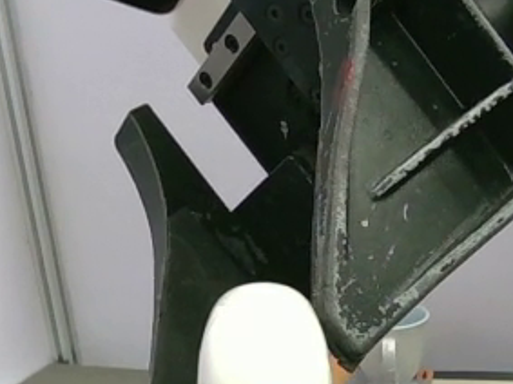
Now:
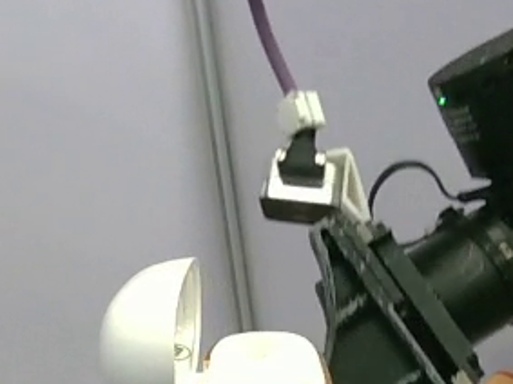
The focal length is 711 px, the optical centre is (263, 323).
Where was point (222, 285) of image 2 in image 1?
[30, 276]
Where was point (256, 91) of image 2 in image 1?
[60, 64]
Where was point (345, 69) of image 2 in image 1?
[156, 42]
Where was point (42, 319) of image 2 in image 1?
out of view
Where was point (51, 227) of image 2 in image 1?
out of view
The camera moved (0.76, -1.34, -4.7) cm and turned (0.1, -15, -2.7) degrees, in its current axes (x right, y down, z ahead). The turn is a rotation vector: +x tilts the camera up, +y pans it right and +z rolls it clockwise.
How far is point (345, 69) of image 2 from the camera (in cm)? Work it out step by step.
Same point in image 1: (156, 42)
Lens distortion: small
Without the rotation = (156, 42) rotated by (-0.1, 15, 2.7) degrees = (357, 44)
Parallax in y = 44 - 69 = -25 px
Pixels from centre = 44 - 323 = -279 px
Depth = (focal length * move down - pixels from centre * move ahead) / parallax = (711 * (-1.34) - (-279) * (-4.7)) / (-25) = (-952.74 - 1311.3) / (-25) = -2264.04 / (-25) = 90.6 cm
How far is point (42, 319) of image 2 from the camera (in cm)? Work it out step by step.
Same point in image 1: out of view, so can't triangulate
Depth by eye ~ 84.5 cm
